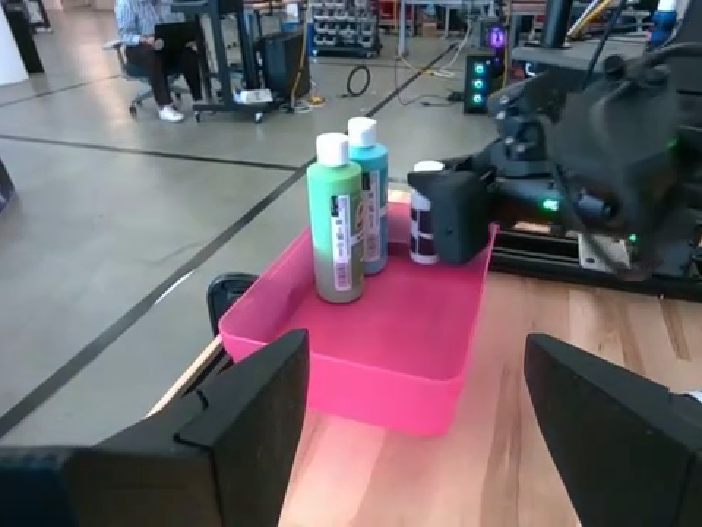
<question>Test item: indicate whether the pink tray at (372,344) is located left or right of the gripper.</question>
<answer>left</answer>
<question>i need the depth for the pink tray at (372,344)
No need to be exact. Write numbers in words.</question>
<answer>forty-three centimetres</answer>
